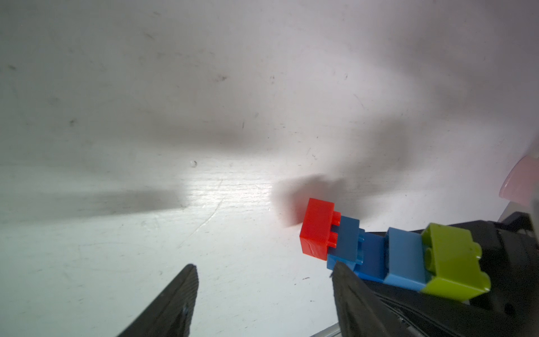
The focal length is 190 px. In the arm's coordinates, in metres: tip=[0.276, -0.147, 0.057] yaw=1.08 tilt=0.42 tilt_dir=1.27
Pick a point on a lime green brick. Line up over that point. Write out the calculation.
Lime green brick: pixel (459, 281)
Where the gripper would land: (240, 217)
Error right in the picture ≈ 0.097 m
Error up in the picture ≈ -0.012 m
Picture right, in the arm's axes = (cos(yaw), sin(yaw)) = (cos(1.08), sin(1.08)) = (0.471, 0.882)
Picture up, in the arm's axes = (-sin(yaw), cos(yaw)) = (-0.882, 0.471)
Move = error right × picture right + error up × picture up = 0.097 × (0.471, 0.882) + (-0.012) × (-0.882, 0.471) = (0.056, 0.080) m
Target = tip + move = (0.276, -0.147) + (0.056, 0.080) = (0.332, -0.067) m
Length of the move = √(0.056² + 0.080²) = 0.098 m
Lined up already (within 0.02 m)? 0.098 ≥ 0.02, so no
